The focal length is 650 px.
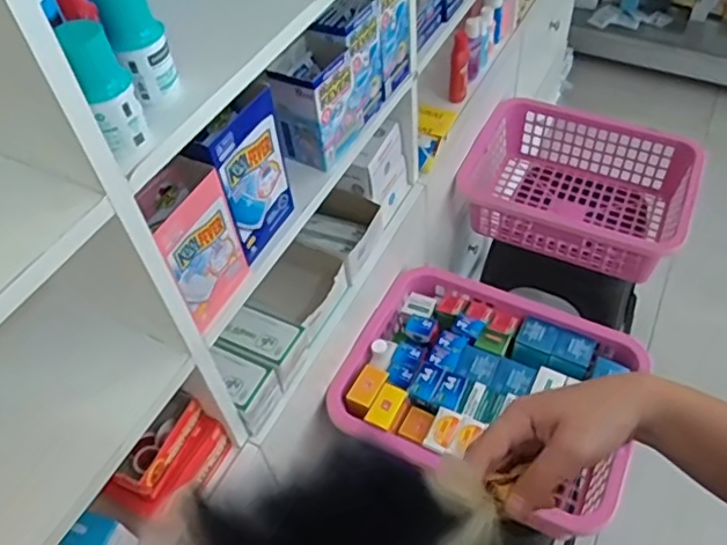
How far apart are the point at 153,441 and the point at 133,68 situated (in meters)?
0.408

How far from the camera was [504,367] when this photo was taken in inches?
38.03

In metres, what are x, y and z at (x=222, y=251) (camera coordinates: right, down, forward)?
(-0.134, -0.021, 0.636)

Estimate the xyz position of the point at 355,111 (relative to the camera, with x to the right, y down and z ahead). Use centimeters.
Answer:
(-0.8, -19.5, 77.9)

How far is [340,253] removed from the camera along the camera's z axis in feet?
2.981

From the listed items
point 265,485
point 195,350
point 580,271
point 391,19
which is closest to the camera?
point 265,485

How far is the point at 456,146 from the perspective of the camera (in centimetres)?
122.1

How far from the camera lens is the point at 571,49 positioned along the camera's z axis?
2175 millimetres

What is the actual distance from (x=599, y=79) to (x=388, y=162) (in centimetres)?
155.0

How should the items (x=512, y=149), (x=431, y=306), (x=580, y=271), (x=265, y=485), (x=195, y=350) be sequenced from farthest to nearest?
1. (x=512, y=149)
2. (x=580, y=271)
3. (x=431, y=306)
4. (x=195, y=350)
5. (x=265, y=485)

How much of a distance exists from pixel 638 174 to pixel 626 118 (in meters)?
1.059

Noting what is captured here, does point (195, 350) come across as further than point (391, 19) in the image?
No

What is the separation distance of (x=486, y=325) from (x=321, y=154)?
40.8 cm

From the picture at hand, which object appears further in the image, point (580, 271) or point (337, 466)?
point (580, 271)

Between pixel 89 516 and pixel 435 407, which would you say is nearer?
pixel 89 516

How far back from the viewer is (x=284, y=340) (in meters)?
0.805

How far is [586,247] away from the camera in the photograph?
1.167 m

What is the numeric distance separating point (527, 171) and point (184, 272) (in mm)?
916

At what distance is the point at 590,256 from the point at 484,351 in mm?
350

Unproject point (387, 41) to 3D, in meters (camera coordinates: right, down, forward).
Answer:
(0.030, -0.286, 0.787)

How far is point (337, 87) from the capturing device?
0.715m

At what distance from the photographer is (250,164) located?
638 millimetres

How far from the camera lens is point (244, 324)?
2.705 feet
